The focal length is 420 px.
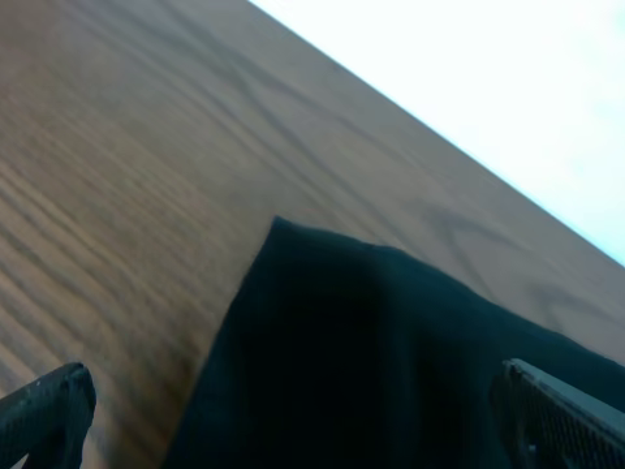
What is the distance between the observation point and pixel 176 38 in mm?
333

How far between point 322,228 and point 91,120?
157mm

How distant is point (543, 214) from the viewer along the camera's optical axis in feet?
1.226

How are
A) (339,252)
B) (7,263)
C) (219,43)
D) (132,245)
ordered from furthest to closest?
(219,43)
(339,252)
(132,245)
(7,263)

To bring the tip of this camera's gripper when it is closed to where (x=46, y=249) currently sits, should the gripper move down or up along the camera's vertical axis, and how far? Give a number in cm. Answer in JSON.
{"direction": "up", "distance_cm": 2.7}

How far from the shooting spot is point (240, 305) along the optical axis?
217 mm

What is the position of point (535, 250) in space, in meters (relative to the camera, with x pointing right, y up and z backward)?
(0.176, -0.013, -0.339)

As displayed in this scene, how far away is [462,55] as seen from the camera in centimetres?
33.4

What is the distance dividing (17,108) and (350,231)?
0.212m

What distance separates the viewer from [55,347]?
173mm

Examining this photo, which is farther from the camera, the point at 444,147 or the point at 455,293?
the point at 444,147

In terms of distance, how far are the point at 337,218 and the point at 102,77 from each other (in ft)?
0.604

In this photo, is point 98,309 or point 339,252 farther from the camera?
point 339,252

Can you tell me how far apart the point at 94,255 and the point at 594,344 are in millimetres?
326

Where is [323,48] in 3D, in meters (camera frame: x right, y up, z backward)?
(0.010, 0.171, -0.389)

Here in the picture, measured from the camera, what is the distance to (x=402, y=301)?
0.253 m

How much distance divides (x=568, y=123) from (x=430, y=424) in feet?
0.815

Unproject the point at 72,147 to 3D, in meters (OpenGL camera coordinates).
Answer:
(-0.138, 0.050, -0.235)

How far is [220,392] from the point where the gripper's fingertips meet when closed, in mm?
107

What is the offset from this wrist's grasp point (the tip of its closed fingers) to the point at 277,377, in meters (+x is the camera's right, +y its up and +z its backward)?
(-0.012, -0.035, -0.107)

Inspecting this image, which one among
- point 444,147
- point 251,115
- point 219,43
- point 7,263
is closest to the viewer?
point 7,263

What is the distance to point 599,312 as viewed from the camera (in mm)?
324

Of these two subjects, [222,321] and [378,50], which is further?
[378,50]

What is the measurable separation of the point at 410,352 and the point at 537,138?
0.216 meters

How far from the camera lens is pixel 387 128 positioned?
365 mm

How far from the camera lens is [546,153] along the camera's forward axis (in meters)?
0.344

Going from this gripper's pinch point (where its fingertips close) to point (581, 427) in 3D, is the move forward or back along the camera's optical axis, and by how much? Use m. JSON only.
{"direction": "back", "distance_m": 0.026}
